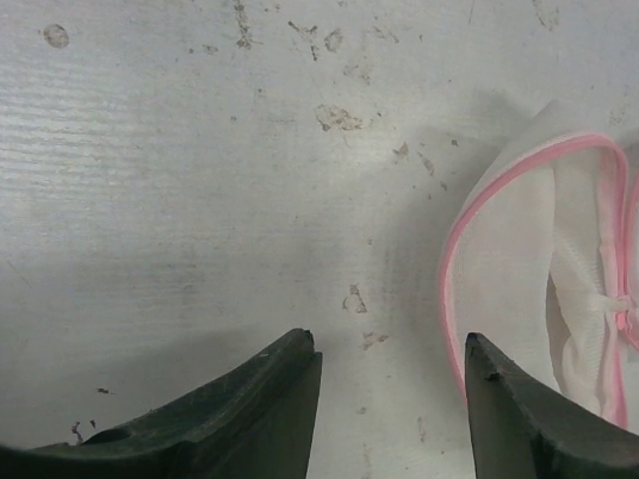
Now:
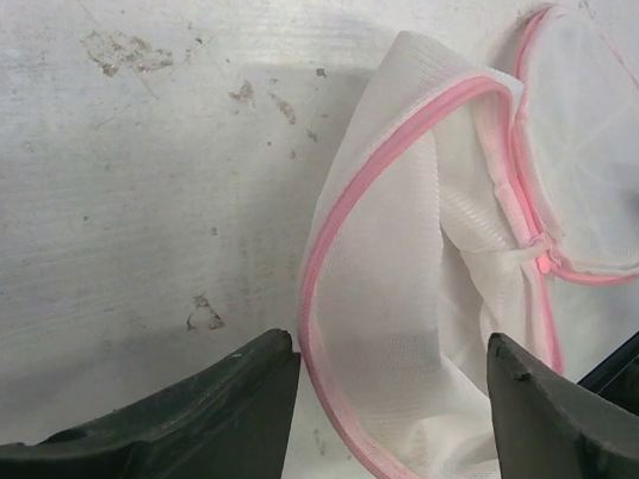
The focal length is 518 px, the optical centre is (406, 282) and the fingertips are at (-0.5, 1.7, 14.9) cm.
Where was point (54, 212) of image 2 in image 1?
[280, 209]
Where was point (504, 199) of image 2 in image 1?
[606, 257]
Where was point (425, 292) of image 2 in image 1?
[523, 303]
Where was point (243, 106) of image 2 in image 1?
[401, 159]
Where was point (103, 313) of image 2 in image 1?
[293, 283]
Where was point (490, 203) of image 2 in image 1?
[593, 255]
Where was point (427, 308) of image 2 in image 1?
[523, 319]
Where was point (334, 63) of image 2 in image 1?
[464, 137]
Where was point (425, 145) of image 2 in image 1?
[548, 178]
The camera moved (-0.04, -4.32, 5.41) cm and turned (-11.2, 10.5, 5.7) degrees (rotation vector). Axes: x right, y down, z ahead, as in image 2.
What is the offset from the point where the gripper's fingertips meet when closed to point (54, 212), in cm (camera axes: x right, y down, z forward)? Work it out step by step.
Same point in image 1: (280, 209)
Lens distortion: small
With the camera's turn undone = (280, 209) rotated by (11.2, -10.5, -5.7) degrees = (151, 112)
Parallax in y = 112 - 212 = -100 px
Pixels from centre = 112 - 282 = -170 px
Depth = (focal length * move down - pixels from centre * move ahead) / parallax = (518 * (-4.32) - (-170) * 5.41) / (-100) = (-2237.76 - (-919.7)) / (-100) = -1318.06 / (-100) = 13.2 cm
Right of the camera = (x - centre x) * depth / focal length = (54 - 406) * 13.2 / 518 = -9.0 cm
Down from the camera = (y - centre y) * depth / focal length = (212 - 282) * 13.2 / 518 = -1.8 cm
From the fingertips = (right, down, depth) - fingertips = (-9.0, -1.8, 13.2) - (-0.5, 1.7, 14.9) = (-8.5, -3.5, -1.7) cm
Between the fingers? no
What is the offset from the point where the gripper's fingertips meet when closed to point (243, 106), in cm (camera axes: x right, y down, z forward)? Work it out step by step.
Same point in image 1: (401, 159)
Lens distortion: small
With the camera's turn undone = (401, 159) rotated by (11.2, -10.5, -5.7) degrees = (282, 47)
Parallax in y = 47 - 106 = -59 px
Pixels from centre = 47 - 282 = -235 px
Depth = (focal length * move down - pixels from centre * move ahead) / parallax = (518 * (-4.32) - (-235) * 5.41) / (-59) = (-2237.76 - (-1271.35)) / (-59) = -966.41 / (-59) = 16.4 cm
Right of the camera = (x - centre x) * depth / focal length = (243 - 406) * 16.4 / 518 = -5.2 cm
Down from the camera = (y - centre y) * depth / focal length = (106 - 282) * 16.4 / 518 = -5.6 cm
From the fingertips = (right, down, depth) - fingertips = (-5.2, -5.6, 16.4) - (-0.5, 1.7, 14.9) = (-4.7, -7.3, 1.5) cm
Between the fingers? no
